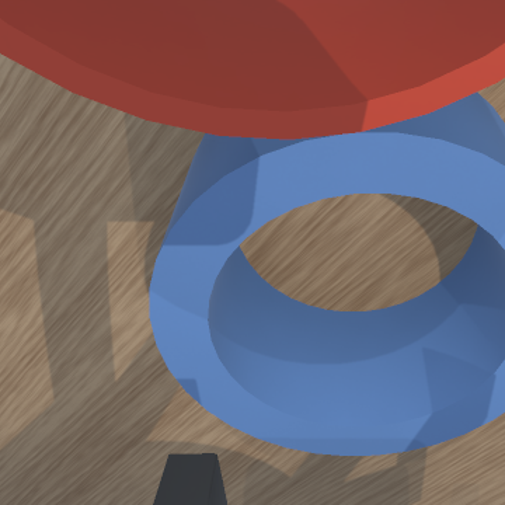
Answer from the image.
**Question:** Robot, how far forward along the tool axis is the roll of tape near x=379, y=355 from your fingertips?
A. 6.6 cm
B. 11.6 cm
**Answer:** A

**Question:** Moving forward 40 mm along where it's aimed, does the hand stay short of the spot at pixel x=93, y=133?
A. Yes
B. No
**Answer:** A

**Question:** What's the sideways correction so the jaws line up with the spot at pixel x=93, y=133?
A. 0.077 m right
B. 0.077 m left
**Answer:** B

